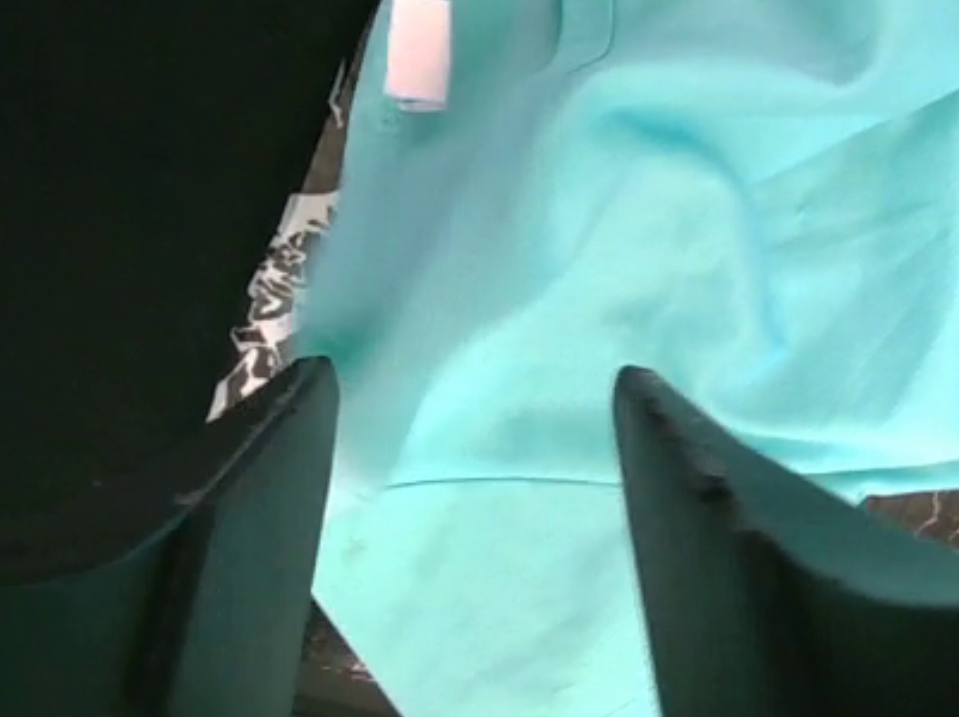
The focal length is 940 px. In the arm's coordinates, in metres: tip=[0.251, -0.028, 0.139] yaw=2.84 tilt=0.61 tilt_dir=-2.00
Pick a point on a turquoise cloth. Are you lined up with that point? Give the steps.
Turquoise cloth: at (843, 125)
Going straight down, the gripper lands at: (443, 244)
Error right in the image ≈ 0.111 m
Error up in the image ≈ 0.031 m
Image right, in the arm's axes = (cos(yaw), sin(yaw)) = (cos(2.84), sin(2.84)) = (-0.955, 0.297)
Image up, in the arm's axes = (-sin(yaw), cos(yaw)) = (-0.297, -0.955)
Move = error right · image right + error up · image up = 0.111 · (-0.955, 0.297) + 0.031 · (-0.297, -0.955) = (-0.115, 0.003) m
New position = tip + move = (0.251, -0.028) + (-0.115, 0.003) = (0.136, -0.025) m
Distance to move = √((-0.115)² + 0.003²) = 0.115 m
Lined up (within 0.02 m)? 0.115 ≥ 0.02, so no
